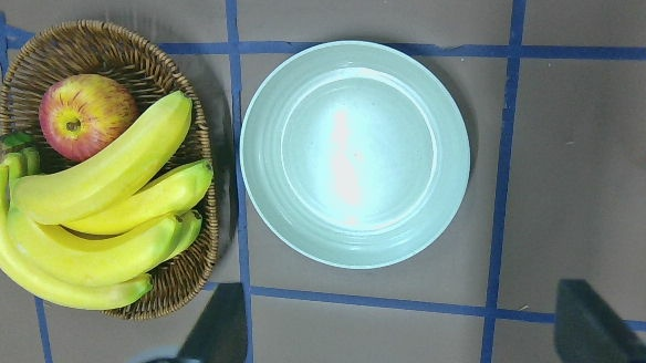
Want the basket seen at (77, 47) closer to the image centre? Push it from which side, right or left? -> Left.
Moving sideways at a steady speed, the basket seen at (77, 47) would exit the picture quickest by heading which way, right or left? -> Left.
